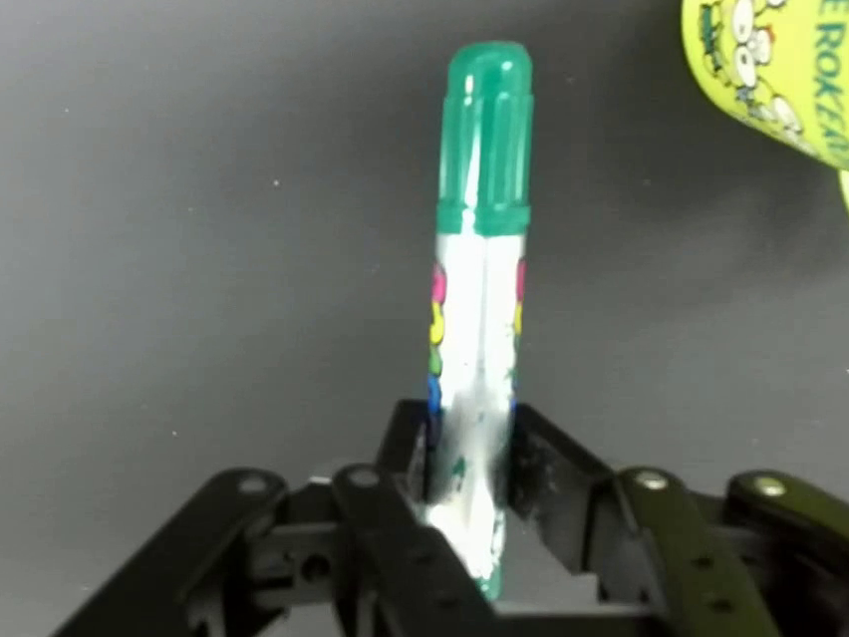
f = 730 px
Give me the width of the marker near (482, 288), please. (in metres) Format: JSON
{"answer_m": 0.018}
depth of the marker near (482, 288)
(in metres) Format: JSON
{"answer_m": 0.148}
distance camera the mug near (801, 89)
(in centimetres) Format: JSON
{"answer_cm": 16.1}
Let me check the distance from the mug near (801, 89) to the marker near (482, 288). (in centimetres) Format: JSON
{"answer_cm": 8.7}
